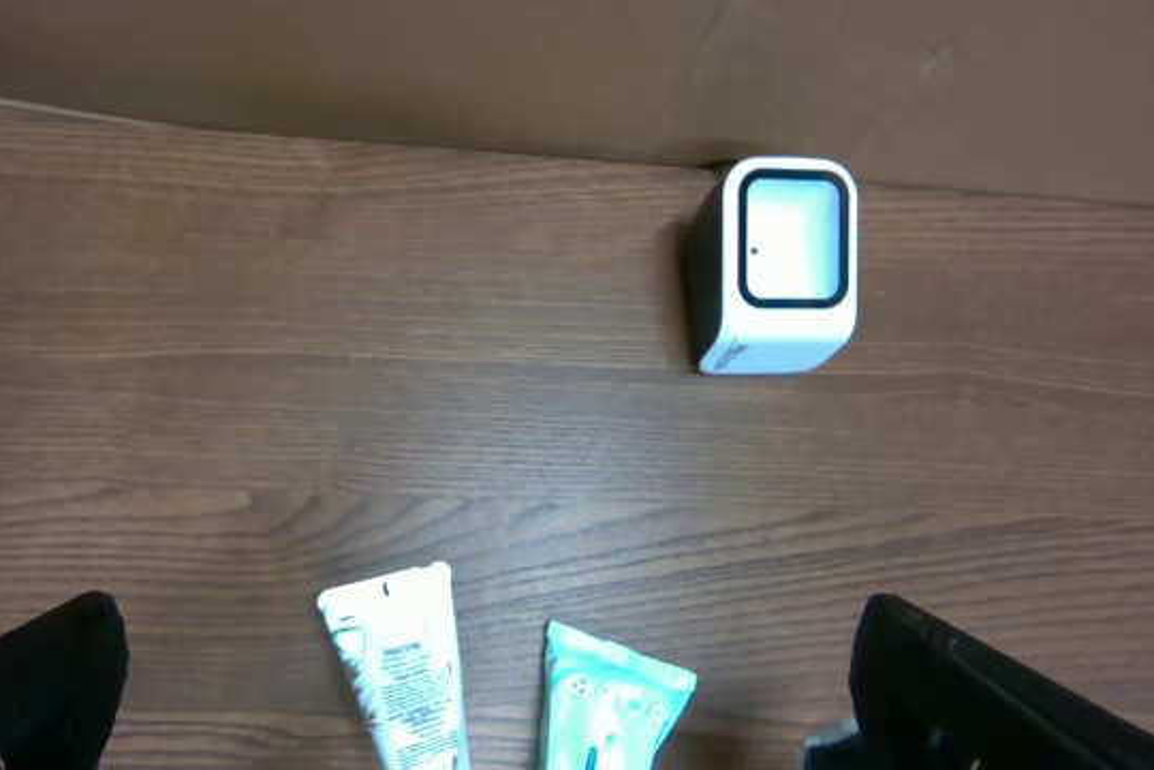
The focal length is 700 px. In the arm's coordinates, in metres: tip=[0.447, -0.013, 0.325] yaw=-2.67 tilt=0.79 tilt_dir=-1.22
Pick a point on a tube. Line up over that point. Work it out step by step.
Tube: at (385, 612)
Spot straight below the gripper: (402, 624)
Offset right in the image: about -0.009 m
Offset up in the image: about 0.006 m
Image right, in the arm's axes = (cos(yaw), sin(yaw)) = (cos(-2.67), sin(-2.67)) = (-0.891, -0.454)
Image up, in the arm's axes = (-sin(yaw), cos(yaw)) = (0.454, -0.891)
Move = offset right * image right + offset up * image up = -0.009 * (-0.891, -0.454) + 0.006 * (0.454, -0.891) = (0.011, -0.001) m
Target = tip + move = (0.447, -0.013) + (0.011, -0.001) = (0.458, -0.014) m
Length of the move = sqrt(0.011^2 + (-0.001)^2) = 0.011 m
Lined up to begin with (within 0.02 m)? 0.011 < 0.02, so yes
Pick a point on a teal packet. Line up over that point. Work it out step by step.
Teal packet: at (618, 694)
Spot straight below the gripper: (402, 624)
Offset right in the image: about 0.122 m
Offset up in the image: about -0.036 m
Image right, in the arm's axes = (cos(yaw), sin(yaw)) = (cos(-2.67), sin(-2.67)) = (-0.891, -0.454)
Image up, in the arm's axes = (-sin(yaw), cos(yaw)) = (0.454, -0.891)
Move = offset right * image right + offset up * image up = 0.122 * (-0.891, -0.454) + (-0.036) * (0.454, -0.891) = (-0.125, -0.023) m
Target = tip + move = (0.447, -0.013) + (-0.125, -0.023) = (0.322, -0.036) m
Length of the move = sqrt((-0.125)^2 + (-0.023)^2) = 0.127 m
Lined up to begin with (within 0.02 m)? 0.127 >= 0.02, so no
